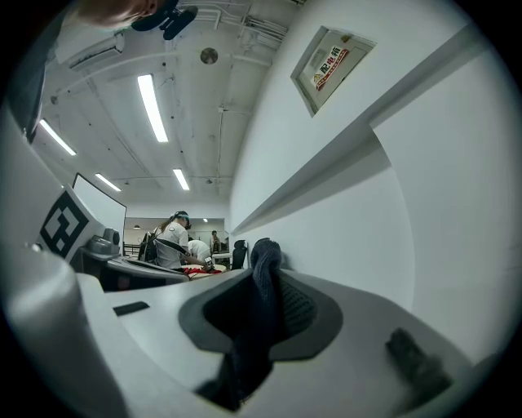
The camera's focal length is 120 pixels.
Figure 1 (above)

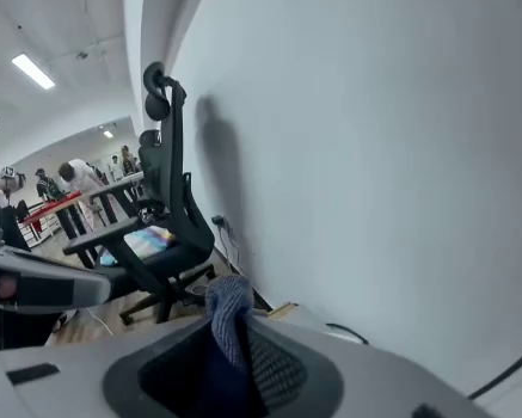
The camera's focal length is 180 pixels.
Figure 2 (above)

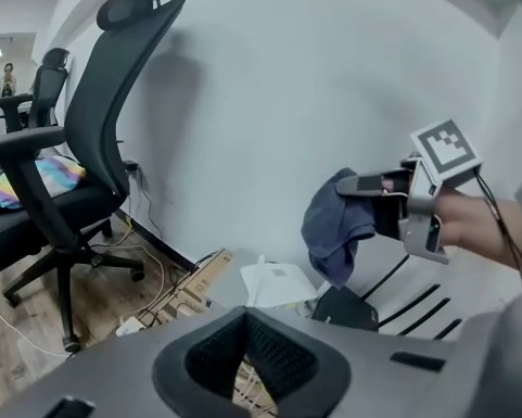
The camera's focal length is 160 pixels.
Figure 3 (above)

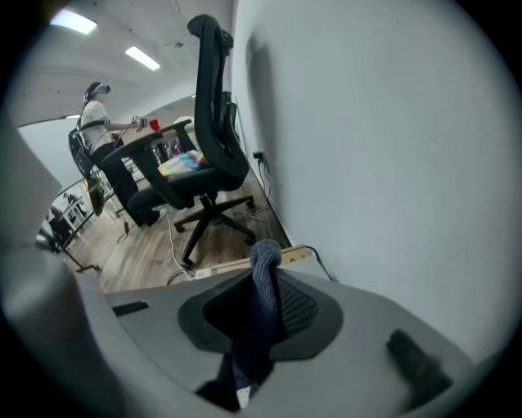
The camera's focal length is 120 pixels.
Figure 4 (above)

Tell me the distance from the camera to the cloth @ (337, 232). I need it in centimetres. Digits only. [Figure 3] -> 24.0
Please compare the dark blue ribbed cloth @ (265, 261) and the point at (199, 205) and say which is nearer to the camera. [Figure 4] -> dark blue ribbed cloth @ (265, 261)
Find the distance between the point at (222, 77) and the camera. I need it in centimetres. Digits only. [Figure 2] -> 52.9
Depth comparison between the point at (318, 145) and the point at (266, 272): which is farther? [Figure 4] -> point at (318, 145)
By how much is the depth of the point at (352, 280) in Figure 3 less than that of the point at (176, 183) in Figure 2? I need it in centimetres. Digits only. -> 11.2
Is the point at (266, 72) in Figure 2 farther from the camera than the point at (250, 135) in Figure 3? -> No
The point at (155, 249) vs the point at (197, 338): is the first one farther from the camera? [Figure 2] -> Yes
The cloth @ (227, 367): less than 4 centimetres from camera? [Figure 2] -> No
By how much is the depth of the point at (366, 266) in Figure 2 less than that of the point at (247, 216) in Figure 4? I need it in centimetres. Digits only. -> 58.7
